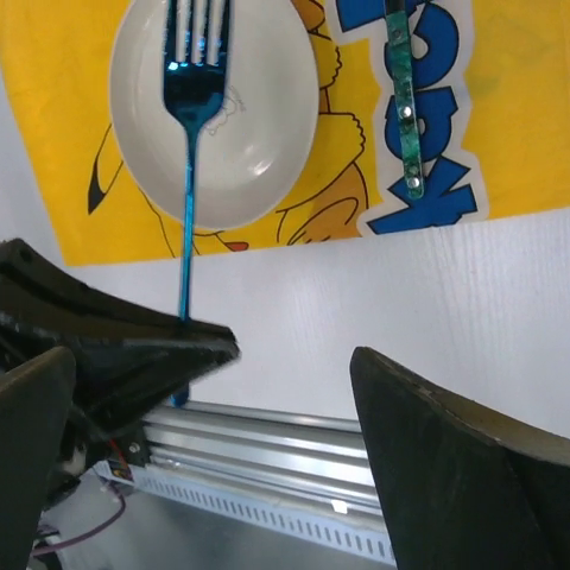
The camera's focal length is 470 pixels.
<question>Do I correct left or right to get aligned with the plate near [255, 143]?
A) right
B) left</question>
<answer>A</answer>
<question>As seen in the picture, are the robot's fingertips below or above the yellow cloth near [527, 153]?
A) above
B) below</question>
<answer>B</answer>
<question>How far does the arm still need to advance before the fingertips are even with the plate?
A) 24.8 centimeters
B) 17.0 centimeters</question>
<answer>A</answer>
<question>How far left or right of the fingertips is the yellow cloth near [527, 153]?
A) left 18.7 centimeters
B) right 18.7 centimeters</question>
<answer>B</answer>
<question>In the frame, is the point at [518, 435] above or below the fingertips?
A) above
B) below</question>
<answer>B</answer>
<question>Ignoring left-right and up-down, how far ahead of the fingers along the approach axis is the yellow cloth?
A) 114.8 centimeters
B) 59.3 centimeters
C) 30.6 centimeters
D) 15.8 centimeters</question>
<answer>D</answer>
